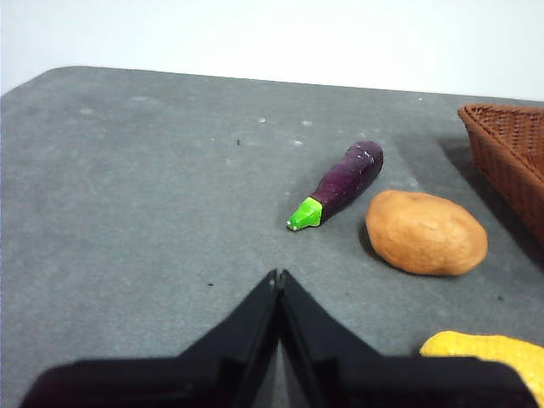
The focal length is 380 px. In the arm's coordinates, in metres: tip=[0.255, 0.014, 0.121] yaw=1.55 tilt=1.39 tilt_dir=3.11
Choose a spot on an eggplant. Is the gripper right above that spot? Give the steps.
Eggplant: pixel (354, 173)
Going straight down, the gripper lands: below the image
Error right in the image ≈ 0.079 m
Error up in the image ≈ 0.234 m
Image right, in the arm's axes = (cos(yaw), sin(yaw)) = (cos(1.55), sin(1.55)) = (0.021, 1.000)
Image up, in the arm's axes = (-sin(yaw), cos(yaw)) = (-1.000, 0.021)
Move = error right × image right + error up × image up = 0.079 × (0.021, 1.000) + 0.234 × (-1.000, 0.021) = (-0.232, 0.084) m
New position = tip + move = (0.255, 0.014) + (-0.232, 0.084) = (0.023, 0.098) m
Distance to move = √((-0.232)² + 0.084²) = 0.247 m
Lined up (within 0.02 m)? 0.247 ≥ 0.02, so no
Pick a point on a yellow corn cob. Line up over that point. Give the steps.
Yellow corn cob: pixel (524, 356)
Going straight down, the gripper lands: below the image
Error right in the image ≈ 0.138 m
Error up in the image ≈ 0.035 m
Image right, in the arm's axes = (cos(yaw), sin(yaw)) = (cos(1.55), sin(1.55)) = (0.021, 1.000)
Image up, in the arm's axes = (-sin(yaw), cos(yaw)) = (-1.000, 0.021)
Move = error right × image right + error up × image up = 0.138 × (0.021, 1.000) + 0.035 × (-1.000, 0.021) = (-0.032, 0.139) m
New position = tip + move = (0.255, 0.014) + (-0.032, 0.139) = (0.223, 0.153) m
Distance to move = √((-0.032)² + 0.139²) = 0.143 m
Lined up before moving (within 0.02 m)? 0.143 ≥ 0.02, so no
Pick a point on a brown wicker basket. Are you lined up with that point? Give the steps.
Brown wicker basket: pixel (494, 135)
Going straight down, the gripper lands: below the image
Error right in the image ≈ 0.228 m
Error up in the image ≈ 0.285 m
Image right, in the arm's axes = (cos(yaw), sin(yaw)) = (cos(1.55), sin(1.55)) = (0.021, 1.000)
Image up, in the arm's axes = (-sin(yaw), cos(yaw)) = (-1.000, 0.021)
Move = error right × image right + error up × image up = 0.228 × (0.021, 1.000) + 0.285 × (-1.000, 0.021) = (-0.280, 0.234) m
New position = tip + move = (0.255, 0.014) + (-0.280, 0.234) = (-0.025, 0.248) m
Distance to move = √((-0.280)² + 0.234²) = 0.365 m
Lined up (within 0.02 m)? 0.365 ≥ 0.02, so no
